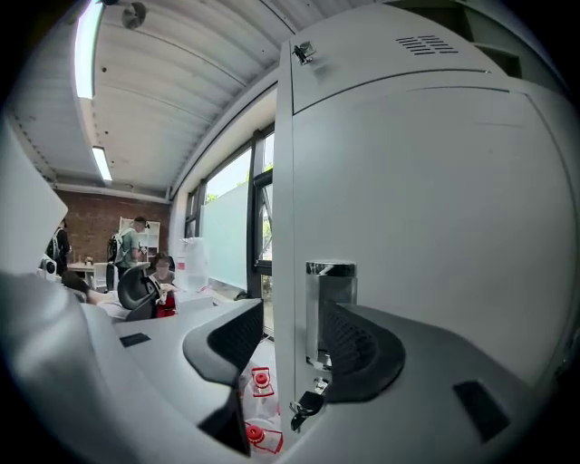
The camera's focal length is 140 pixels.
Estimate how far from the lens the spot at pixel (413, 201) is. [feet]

0.2ft

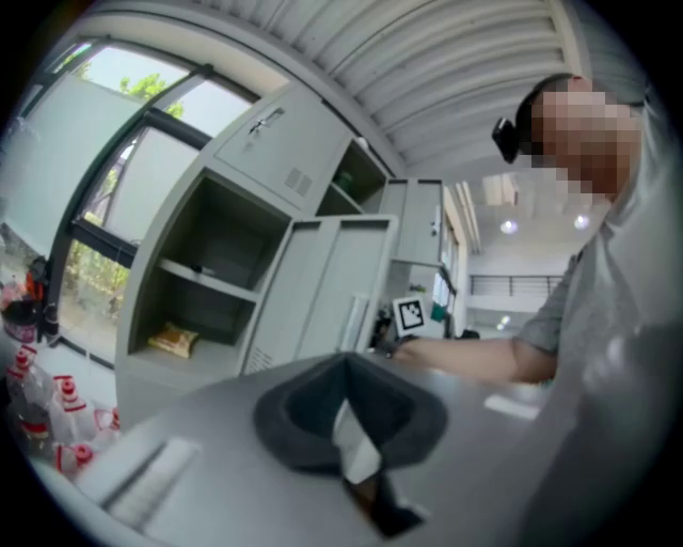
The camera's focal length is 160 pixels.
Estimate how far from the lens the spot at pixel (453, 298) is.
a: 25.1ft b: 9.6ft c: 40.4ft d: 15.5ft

d

